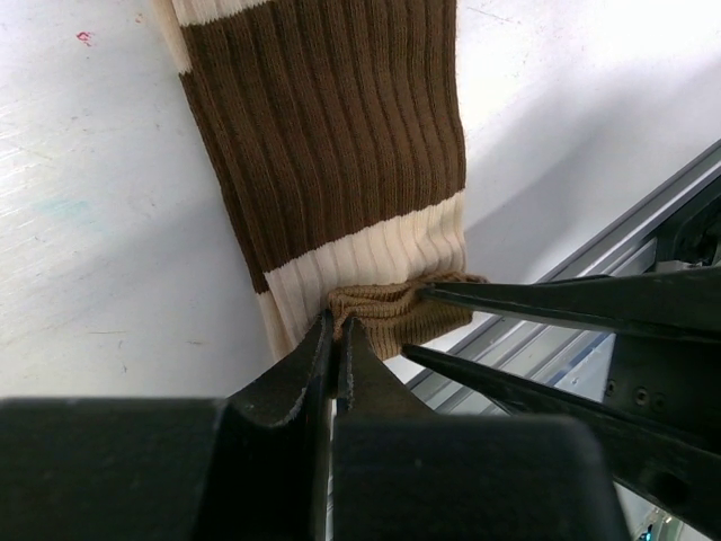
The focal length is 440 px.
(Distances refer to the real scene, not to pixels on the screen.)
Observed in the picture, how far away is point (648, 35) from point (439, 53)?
0.124 meters

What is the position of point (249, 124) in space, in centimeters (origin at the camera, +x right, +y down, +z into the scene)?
(-2.8, -3.9, 11.4)

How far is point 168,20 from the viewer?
0.097 metres

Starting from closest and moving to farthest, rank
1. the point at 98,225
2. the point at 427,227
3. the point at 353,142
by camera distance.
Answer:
1. the point at 98,225
2. the point at 353,142
3. the point at 427,227

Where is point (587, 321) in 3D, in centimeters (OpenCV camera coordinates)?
(6.3, 1.3, 12.1)

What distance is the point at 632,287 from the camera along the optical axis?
116 millimetres

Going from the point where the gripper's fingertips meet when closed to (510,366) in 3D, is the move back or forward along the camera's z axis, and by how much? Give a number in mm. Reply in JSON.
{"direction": "forward", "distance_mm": 85}

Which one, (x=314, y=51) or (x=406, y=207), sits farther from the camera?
(x=406, y=207)

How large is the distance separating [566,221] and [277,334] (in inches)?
6.00

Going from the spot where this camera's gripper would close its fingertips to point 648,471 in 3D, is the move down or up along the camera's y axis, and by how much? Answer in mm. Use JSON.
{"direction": "down", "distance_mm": 29}

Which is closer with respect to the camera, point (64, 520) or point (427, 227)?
point (64, 520)

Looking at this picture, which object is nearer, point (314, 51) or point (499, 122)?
point (314, 51)

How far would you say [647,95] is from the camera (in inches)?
8.26

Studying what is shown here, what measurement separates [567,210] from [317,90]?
5.71 inches

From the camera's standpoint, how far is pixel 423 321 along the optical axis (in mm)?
164

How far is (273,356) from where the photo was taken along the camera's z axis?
15.0 cm

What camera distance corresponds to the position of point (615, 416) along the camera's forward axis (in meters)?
0.111

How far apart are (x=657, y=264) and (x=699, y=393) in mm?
187

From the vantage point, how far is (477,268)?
0.626 ft

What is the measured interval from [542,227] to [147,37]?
0.572ft

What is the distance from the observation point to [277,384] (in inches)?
3.42

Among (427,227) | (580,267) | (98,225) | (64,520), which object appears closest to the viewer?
(64,520)

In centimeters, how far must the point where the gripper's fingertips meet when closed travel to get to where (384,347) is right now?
2.0

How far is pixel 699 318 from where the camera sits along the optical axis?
104 mm

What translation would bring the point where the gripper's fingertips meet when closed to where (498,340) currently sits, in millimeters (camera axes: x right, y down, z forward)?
(76, 16, 72)

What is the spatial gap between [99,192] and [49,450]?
0.087m

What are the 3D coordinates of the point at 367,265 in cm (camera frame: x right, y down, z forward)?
(0.3, -0.3, 14.7)
